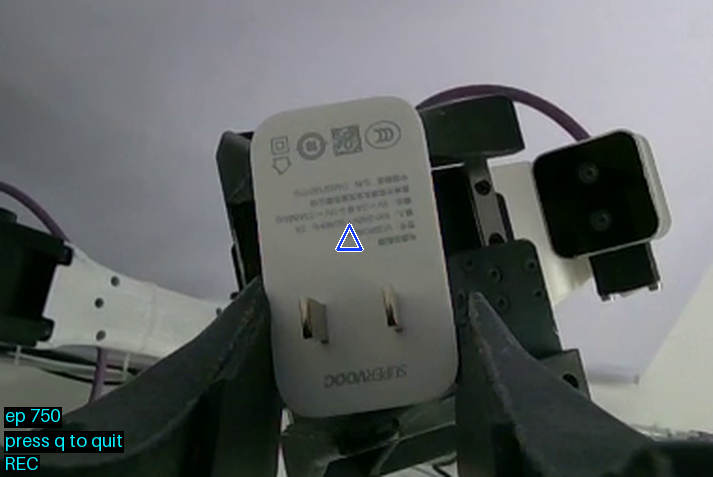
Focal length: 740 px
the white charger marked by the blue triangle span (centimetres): 5.4
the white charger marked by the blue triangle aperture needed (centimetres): 3.2
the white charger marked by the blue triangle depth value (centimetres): 12.9
